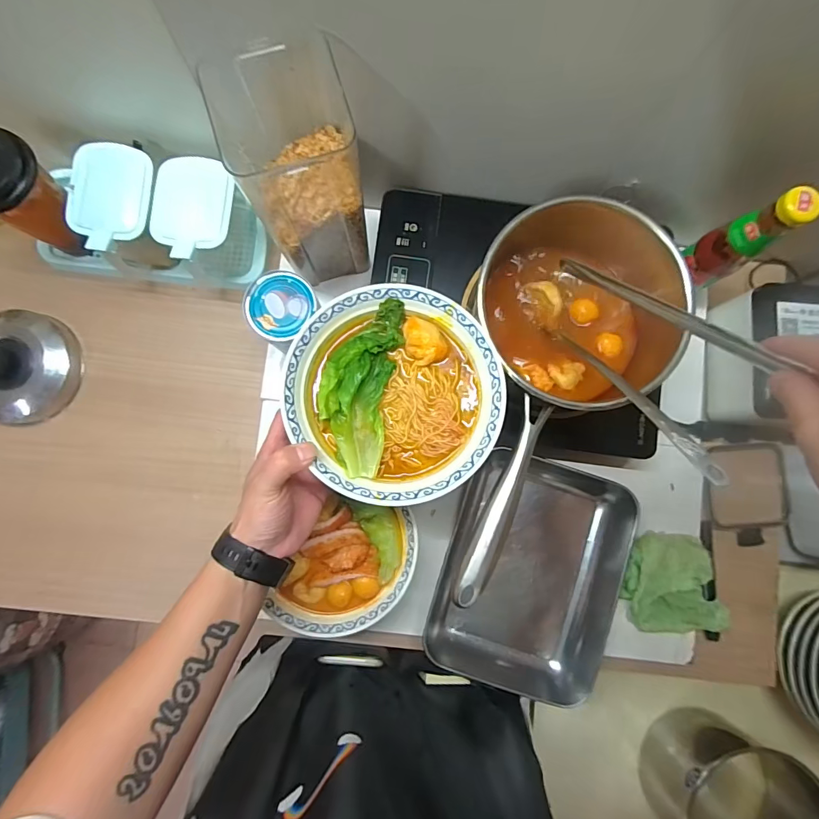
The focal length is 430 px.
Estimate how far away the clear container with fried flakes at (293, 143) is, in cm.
43.5
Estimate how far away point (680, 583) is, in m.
0.49
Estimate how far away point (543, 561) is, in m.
0.48
